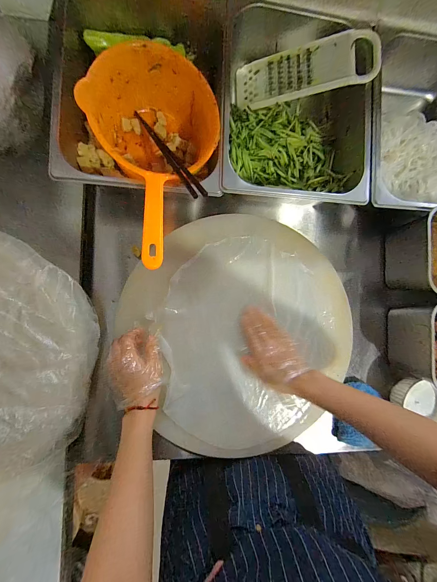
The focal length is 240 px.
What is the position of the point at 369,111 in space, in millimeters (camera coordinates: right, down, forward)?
(265, -315, 417)

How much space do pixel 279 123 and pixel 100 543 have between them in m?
0.69

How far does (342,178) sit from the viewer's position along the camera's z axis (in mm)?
449

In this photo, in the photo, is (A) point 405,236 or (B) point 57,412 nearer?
(B) point 57,412

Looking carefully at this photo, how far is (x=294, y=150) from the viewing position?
0.47 m

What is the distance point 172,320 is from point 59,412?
21.7 cm

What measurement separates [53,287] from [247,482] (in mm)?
447

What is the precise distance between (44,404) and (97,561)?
20.1 cm

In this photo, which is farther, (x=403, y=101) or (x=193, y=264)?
(x=403, y=101)

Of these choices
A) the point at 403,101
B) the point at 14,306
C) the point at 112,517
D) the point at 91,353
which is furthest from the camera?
the point at 403,101

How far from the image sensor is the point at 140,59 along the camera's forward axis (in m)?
0.35

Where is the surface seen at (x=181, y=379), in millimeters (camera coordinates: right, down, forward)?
(-70, 167, 445)

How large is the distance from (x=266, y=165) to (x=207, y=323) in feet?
1.05

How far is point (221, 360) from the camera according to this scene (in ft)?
1.49

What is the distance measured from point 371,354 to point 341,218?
316 mm

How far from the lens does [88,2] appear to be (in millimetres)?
369

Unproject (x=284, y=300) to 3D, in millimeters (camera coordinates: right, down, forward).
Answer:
(133, 19, 476)

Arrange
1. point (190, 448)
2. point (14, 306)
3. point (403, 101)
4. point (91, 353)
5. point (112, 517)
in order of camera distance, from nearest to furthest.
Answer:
point (112, 517) → point (14, 306) → point (91, 353) → point (190, 448) → point (403, 101)

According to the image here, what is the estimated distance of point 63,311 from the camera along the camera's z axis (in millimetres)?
379

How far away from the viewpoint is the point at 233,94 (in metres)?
0.48

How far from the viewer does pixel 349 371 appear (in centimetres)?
50.1

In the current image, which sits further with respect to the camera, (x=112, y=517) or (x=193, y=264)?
(x=193, y=264)

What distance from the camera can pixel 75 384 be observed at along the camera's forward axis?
1.232 feet
